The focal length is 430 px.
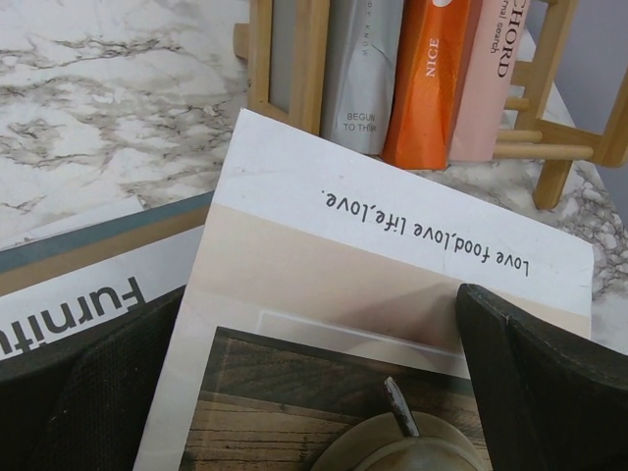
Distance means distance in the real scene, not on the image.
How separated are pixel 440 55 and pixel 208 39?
27.3 centimetres

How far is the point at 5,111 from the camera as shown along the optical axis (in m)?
0.347

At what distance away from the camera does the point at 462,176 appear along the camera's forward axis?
0.481 meters

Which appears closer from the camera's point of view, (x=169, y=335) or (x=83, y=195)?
(x=169, y=335)

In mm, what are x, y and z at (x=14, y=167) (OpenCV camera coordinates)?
(-223, -51, 334)

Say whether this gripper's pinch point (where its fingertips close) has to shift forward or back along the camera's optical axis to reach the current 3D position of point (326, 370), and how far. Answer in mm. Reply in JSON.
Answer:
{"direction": "back", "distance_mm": 18}

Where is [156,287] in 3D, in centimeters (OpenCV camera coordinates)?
(-6.6, 2.2, 18.4)

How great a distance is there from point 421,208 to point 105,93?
33.1 cm

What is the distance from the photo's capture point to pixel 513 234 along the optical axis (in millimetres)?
167

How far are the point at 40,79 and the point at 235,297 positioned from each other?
0.344m

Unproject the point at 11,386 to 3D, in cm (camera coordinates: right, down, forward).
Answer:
(-4.7, 2.4, 6.9)

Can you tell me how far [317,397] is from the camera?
0.426 ft

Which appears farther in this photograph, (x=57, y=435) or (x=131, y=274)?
(x=131, y=274)

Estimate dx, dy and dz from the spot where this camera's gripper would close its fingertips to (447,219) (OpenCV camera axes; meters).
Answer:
(0.046, -0.027, 0.009)

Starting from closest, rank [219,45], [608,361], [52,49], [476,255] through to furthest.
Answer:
[608,361] → [476,255] → [52,49] → [219,45]

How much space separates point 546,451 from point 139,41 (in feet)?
1.464

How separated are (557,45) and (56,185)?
51.9cm

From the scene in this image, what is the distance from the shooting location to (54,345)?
92 millimetres

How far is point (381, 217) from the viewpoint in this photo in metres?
0.147

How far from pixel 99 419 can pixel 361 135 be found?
207mm

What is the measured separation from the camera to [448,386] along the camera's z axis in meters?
0.141

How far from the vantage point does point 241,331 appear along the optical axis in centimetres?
12.4

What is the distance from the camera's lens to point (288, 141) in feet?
0.462

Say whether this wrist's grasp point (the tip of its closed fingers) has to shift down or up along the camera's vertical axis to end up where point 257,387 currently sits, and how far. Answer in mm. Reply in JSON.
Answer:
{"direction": "down", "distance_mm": 24}

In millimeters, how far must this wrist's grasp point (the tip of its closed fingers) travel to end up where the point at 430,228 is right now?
45

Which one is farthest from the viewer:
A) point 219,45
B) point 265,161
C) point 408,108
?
point 219,45
